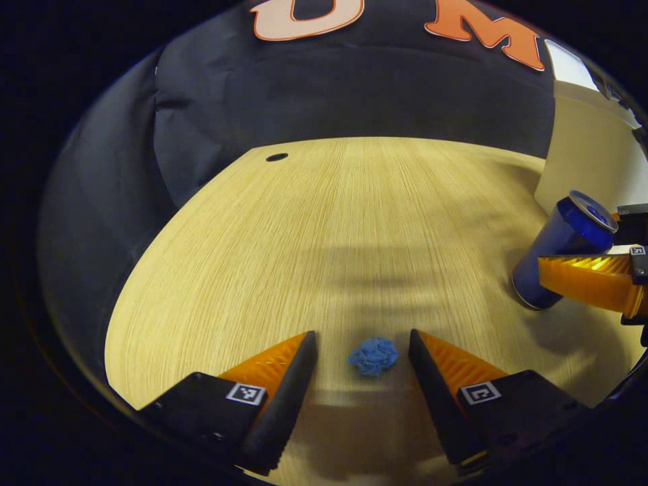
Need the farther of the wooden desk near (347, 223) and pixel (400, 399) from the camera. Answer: the wooden desk near (347, 223)
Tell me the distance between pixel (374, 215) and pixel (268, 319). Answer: about 15.4 centimeters
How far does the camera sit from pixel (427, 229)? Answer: about 19.0 centimeters
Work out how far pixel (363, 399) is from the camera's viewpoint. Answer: about 9.4 centimeters
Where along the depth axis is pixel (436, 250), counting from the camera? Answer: about 17.0 centimeters
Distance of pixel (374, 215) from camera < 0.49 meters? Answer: yep
